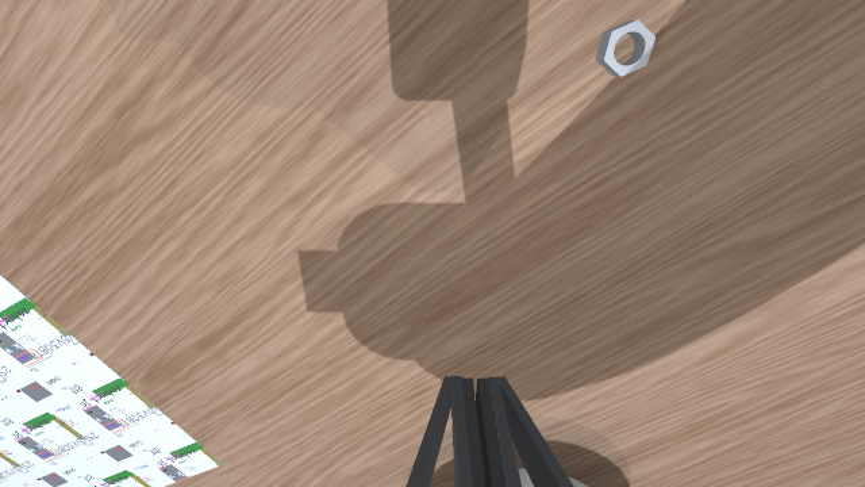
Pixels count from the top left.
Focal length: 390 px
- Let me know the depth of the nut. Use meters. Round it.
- 0.11 metres
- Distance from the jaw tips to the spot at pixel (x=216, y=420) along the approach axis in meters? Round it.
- 0.07 metres
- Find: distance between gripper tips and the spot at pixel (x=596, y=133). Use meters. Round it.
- 0.09 metres
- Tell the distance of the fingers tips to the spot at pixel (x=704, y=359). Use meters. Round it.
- 0.14 metres
